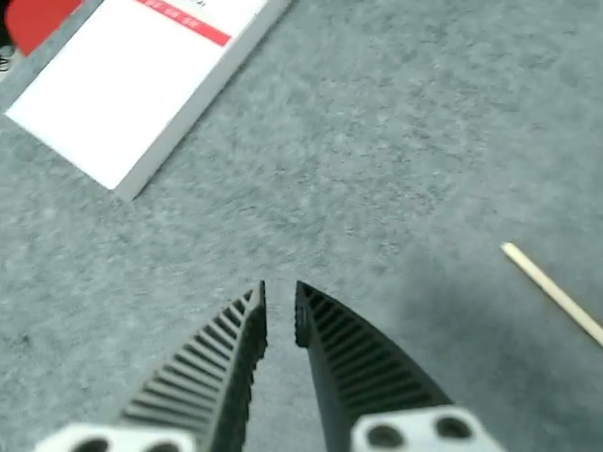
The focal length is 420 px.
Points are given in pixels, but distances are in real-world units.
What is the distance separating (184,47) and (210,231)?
121 millimetres

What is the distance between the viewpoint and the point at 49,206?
0.278 meters

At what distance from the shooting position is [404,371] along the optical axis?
92 mm

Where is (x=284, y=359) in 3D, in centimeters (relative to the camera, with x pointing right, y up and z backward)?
(-0.9, -7.2, -23.0)

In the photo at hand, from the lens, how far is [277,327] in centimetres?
23.6

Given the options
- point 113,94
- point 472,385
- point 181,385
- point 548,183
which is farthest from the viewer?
point 113,94

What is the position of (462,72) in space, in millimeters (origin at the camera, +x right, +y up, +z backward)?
(100, 96, -265)

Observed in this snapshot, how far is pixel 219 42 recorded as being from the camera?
0.891 feet

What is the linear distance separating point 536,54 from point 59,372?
0.341 metres

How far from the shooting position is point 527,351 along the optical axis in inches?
8.48

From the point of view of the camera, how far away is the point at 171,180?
27.1cm

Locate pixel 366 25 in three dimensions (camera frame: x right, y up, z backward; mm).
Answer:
(44, 134, -285)

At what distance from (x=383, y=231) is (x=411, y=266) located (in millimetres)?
25

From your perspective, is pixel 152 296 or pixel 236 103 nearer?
pixel 152 296

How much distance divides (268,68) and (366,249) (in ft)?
0.457

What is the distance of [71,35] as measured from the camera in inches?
12.36

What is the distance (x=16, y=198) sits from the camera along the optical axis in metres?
0.283

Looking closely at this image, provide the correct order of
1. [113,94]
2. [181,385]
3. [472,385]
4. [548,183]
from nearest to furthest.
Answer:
[181,385] < [472,385] < [548,183] < [113,94]

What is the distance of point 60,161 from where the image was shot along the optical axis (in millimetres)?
287

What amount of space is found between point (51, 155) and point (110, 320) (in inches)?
4.89

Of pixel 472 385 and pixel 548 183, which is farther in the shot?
pixel 548 183

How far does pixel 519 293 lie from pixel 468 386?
55mm

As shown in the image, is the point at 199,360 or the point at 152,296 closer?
the point at 199,360
